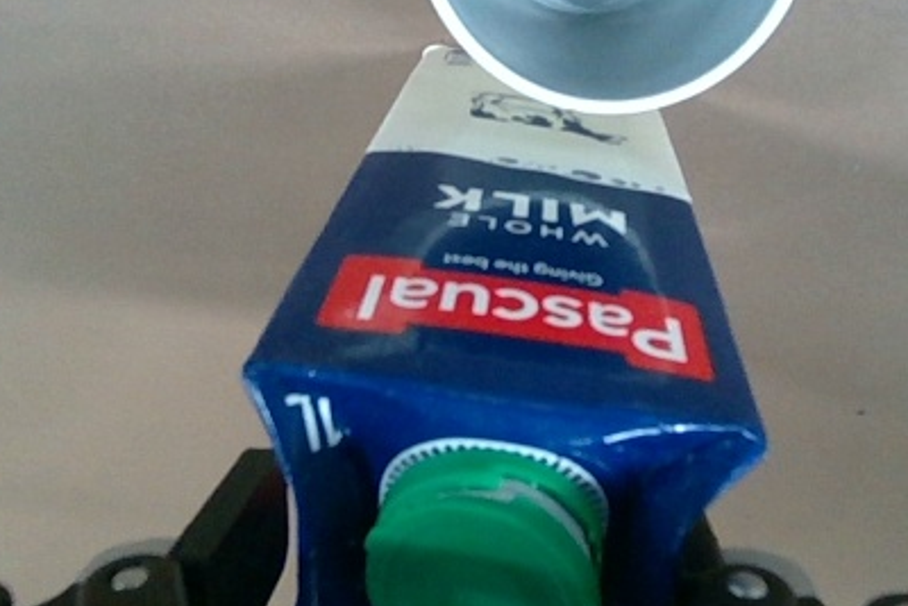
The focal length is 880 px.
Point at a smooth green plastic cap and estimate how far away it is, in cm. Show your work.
Pixel: (482, 545)
Endpoints: (373, 530), (597, 602)
Span in the image = √((597 − 373)² + (602 − 530)²) = 235 px
Real span ≈ 3.0 cm
Depth = focal length × real span / span in the image = 880 × 3.0 / 235 = 11.2 cm
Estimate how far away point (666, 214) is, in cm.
17.6
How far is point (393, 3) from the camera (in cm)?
28.0
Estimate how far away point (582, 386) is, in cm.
11.5
